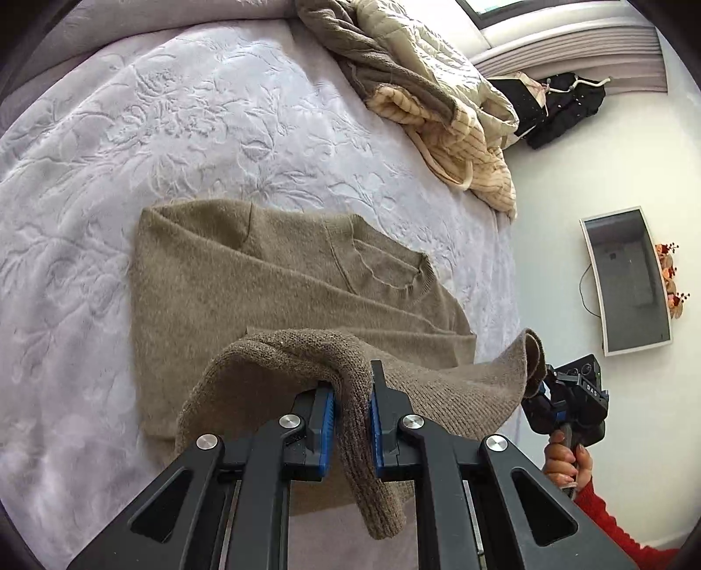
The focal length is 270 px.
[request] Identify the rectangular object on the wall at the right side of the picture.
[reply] It is a flat screen with a dark face and a white frame.
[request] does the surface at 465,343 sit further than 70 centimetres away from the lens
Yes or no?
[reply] No.
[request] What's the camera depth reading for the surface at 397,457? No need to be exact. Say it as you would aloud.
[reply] Six centimetres.
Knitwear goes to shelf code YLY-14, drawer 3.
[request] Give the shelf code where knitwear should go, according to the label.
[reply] YLY-14
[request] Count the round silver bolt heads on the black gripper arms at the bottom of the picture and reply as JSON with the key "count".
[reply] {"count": 4}
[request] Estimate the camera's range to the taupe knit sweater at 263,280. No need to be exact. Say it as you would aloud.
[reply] Twenty centimetres.
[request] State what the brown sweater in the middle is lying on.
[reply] A pale lilac bedspread
